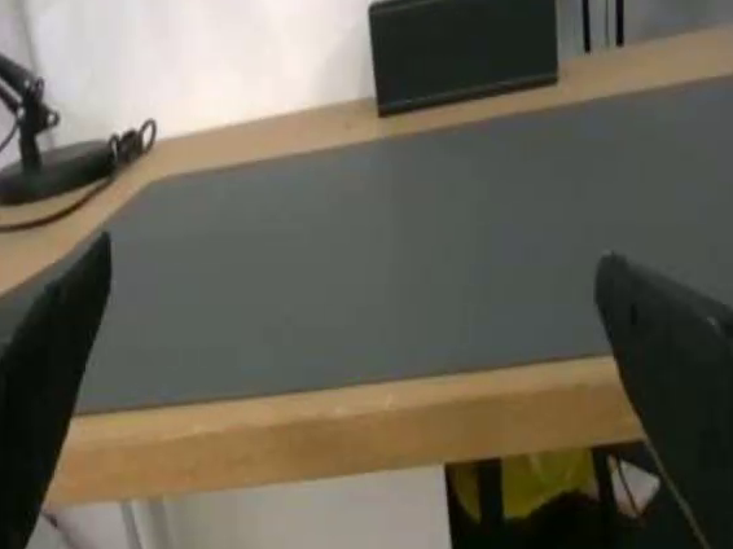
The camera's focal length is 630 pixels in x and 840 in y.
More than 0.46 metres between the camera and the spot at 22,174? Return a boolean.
True

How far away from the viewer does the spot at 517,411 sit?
Around 0.25 metres.

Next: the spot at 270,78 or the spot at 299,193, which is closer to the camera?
The spot at 299,193.

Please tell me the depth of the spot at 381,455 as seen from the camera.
Around 0.26 metres.

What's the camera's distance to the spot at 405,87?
Around 0.70 metres.

